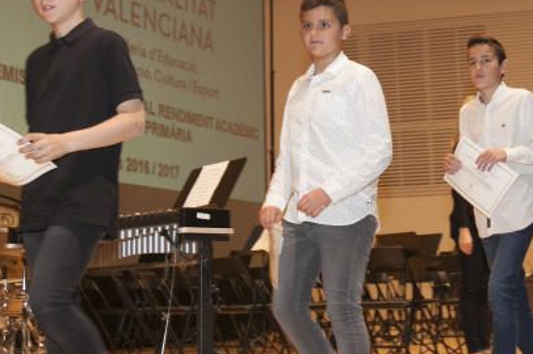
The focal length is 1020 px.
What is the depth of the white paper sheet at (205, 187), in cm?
417.2
